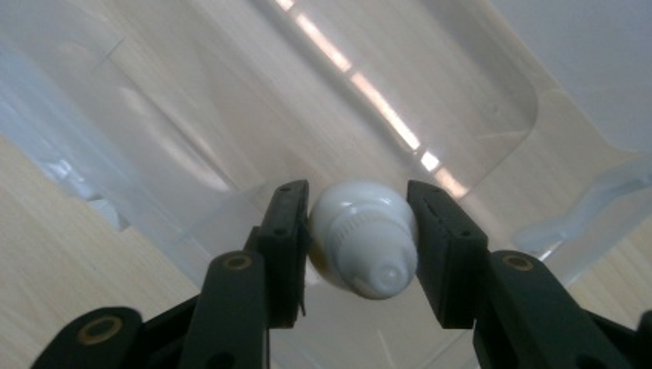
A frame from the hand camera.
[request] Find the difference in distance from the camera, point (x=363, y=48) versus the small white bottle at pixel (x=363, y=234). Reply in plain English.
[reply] 12.6 cm behind.
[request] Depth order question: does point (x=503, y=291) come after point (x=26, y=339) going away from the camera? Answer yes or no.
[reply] No
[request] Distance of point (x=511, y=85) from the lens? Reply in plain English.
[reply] 20.7 cm, roughly.
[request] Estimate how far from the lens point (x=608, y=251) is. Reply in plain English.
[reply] I'd estimate 21.9 cm.
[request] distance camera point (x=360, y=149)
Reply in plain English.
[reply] Roughly 20.9 cm from the viewpoint.
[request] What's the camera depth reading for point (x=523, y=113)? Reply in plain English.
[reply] That's 20.9 cm.
